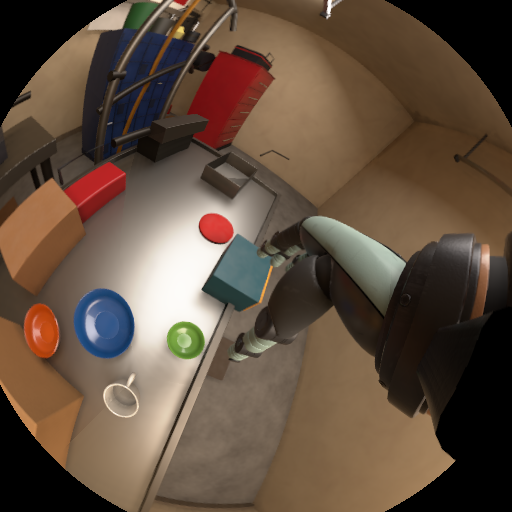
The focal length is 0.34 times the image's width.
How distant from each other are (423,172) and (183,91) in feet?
14.965

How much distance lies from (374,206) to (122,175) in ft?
8.343

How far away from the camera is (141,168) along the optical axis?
24.31 inches

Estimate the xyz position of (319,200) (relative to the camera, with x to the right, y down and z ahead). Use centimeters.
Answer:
(139.0, -121.5, 347.3)

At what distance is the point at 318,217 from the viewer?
10.7 centimetres

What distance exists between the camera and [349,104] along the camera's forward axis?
1.869m

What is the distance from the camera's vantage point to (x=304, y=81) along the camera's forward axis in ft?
5.952

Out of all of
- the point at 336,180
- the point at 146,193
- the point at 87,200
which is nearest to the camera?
the point at 87,200

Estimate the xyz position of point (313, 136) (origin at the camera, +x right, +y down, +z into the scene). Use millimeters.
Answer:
(1072, -2228, 2559)

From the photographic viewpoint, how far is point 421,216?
3.594 ft

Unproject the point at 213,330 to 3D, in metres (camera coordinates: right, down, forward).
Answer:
(-0.131, 0.229, 0.487)

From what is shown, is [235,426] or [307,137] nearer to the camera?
[235,426]

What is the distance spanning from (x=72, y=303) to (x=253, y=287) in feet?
1.819

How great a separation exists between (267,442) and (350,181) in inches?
161.66

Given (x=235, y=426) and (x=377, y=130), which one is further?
(x=377, y=130)

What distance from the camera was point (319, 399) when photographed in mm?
1036

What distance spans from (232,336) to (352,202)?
260.3 cm

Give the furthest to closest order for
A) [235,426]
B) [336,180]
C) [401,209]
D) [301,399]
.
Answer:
[336,180] → [401,209] → [301,399] → [235,426]

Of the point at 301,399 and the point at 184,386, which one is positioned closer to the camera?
the point at 184,386

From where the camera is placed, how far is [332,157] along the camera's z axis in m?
2.727

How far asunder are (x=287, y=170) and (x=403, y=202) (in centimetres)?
239.8

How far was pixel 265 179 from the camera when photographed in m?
2.971

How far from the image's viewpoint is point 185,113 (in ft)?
8.883
